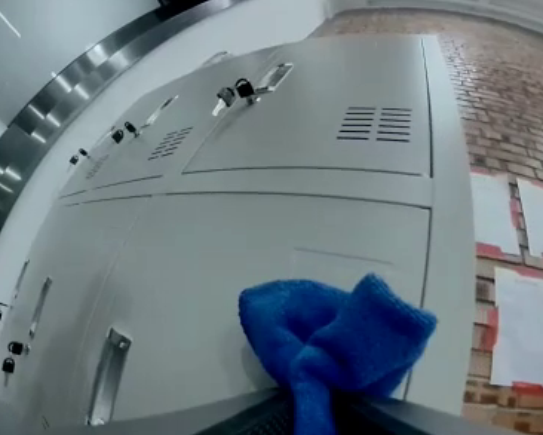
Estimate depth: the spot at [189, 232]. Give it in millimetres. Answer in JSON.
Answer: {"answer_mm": 205}
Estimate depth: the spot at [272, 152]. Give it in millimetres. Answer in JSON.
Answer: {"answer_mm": 229}
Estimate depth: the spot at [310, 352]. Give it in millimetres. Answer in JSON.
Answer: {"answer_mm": 84}
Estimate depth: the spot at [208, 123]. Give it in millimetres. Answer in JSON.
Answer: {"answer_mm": 337}
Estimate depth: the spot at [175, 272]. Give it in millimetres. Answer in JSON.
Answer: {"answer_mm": 183}
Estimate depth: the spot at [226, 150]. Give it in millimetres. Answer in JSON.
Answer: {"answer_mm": 265}
